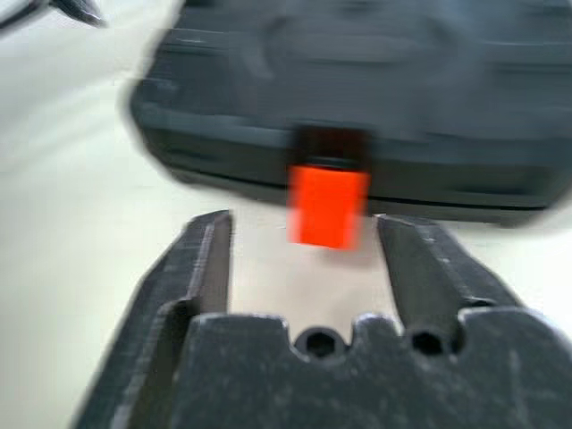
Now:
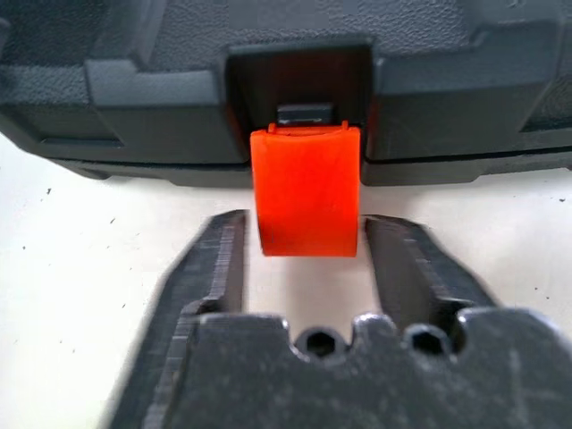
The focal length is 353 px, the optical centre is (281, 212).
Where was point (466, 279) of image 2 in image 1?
on the gripper
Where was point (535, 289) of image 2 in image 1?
hidden
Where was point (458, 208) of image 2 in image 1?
hidden
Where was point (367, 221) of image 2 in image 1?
on the gripper
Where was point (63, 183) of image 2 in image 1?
[153, 180]
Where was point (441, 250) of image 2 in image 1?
on the gripper
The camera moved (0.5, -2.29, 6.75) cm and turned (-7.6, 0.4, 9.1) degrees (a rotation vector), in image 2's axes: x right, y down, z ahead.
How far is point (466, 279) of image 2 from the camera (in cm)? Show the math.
Match in image 1: it moves with the camera, so can't triangulate
Depth by eye ≈ 6.7 cm
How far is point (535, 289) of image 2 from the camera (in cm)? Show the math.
Match in image 1: hidden, so can't triangulate
Depth by eye ≈ 11.0 cm
